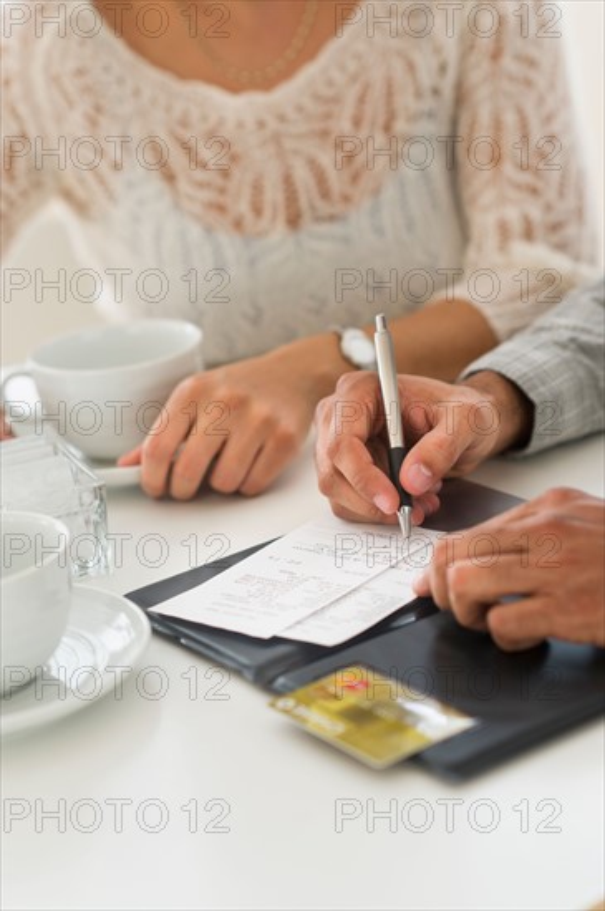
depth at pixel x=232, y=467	119.6 centimeters
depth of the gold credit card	93.0 centimeters
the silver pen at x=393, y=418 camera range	112.9 centimeters
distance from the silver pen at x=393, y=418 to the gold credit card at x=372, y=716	24.3 centimeters
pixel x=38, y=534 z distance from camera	99.0 centimeters
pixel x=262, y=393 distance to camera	125.5 centimeters
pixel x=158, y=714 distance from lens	97.3 centimeters
